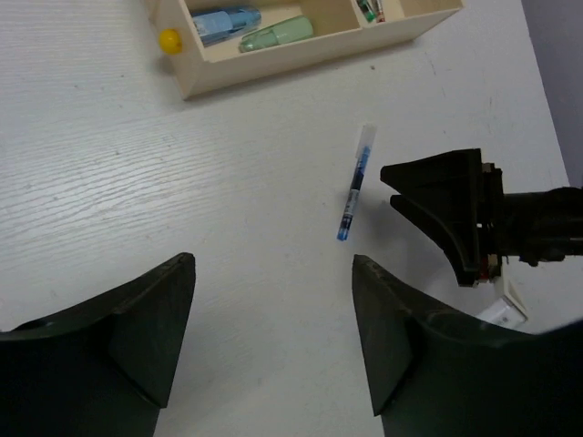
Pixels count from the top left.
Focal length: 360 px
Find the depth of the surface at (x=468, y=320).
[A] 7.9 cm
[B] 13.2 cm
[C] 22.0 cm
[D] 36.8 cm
A
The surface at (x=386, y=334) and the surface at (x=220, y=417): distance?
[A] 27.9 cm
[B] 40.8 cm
A
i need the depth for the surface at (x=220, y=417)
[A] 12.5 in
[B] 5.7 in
A
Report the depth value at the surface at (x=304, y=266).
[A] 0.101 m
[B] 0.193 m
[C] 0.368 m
C
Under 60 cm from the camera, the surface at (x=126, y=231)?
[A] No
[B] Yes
B
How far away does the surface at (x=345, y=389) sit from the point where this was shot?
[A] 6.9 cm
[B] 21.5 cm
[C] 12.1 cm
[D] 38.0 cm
D
